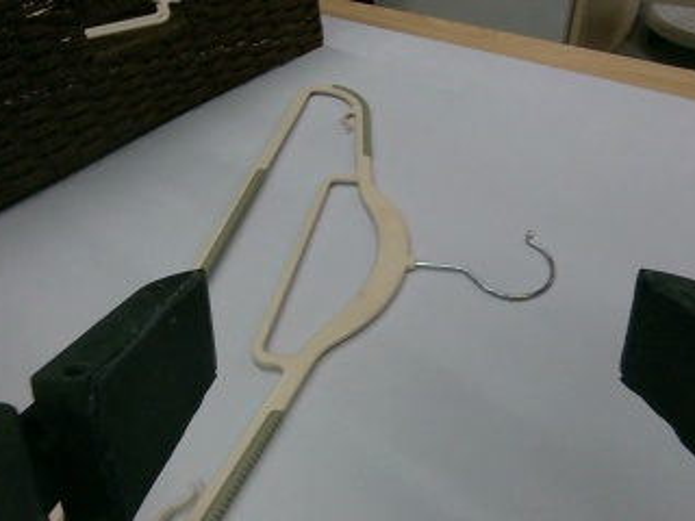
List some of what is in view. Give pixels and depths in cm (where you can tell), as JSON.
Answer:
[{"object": "basket", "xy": [79, 98], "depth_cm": 36.3}, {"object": "hanger", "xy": [383, 242]}]

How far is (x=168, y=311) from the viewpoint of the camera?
7.8 centimetres

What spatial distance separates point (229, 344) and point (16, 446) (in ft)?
0.652

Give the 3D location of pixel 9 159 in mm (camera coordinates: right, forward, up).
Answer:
(-240, 348, 72)

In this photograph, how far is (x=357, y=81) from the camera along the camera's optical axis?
17.33 inches

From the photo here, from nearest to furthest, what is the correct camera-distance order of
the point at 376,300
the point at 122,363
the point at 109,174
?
the point at 122,363
the point at 376,300
the point at 109,174

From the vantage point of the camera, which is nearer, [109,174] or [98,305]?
[98,305]

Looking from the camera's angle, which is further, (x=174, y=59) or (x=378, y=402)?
(x=174, y=59)

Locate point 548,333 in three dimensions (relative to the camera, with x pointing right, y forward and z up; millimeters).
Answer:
(101, 230, -36)

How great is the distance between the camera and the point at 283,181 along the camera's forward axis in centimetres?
34.6

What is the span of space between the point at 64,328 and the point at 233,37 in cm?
29.0

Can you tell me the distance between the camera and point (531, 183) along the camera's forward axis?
30.9 cm

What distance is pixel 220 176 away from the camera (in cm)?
36.0

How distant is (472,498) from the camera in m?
0.184

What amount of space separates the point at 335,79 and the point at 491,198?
221mm

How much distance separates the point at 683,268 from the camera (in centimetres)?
24.5

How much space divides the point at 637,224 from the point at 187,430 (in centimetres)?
27.1

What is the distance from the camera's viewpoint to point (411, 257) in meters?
0.275
